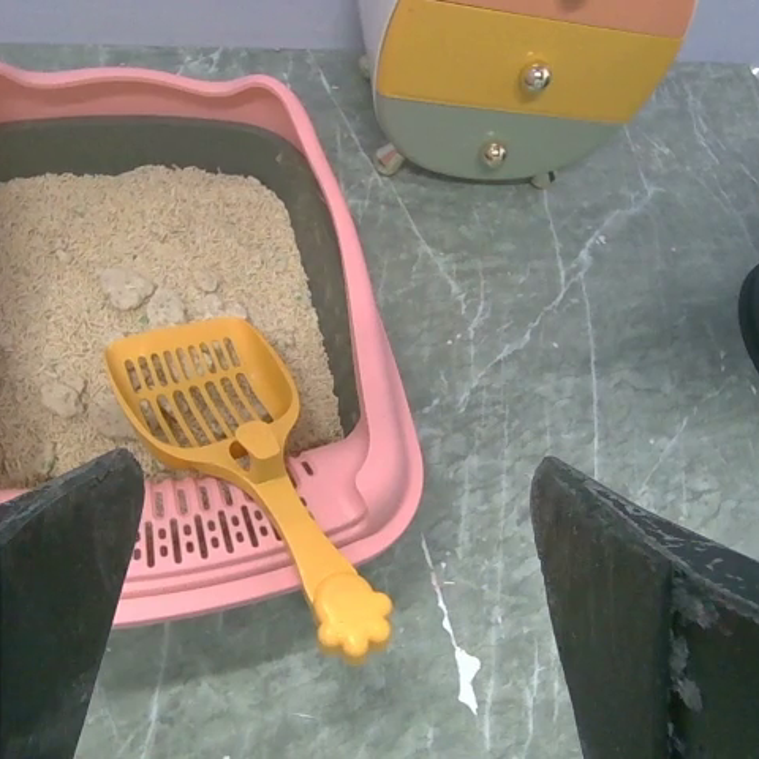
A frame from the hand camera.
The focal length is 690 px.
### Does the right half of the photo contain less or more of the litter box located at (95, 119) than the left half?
Less.

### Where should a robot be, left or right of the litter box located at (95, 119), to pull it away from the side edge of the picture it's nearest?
Right.

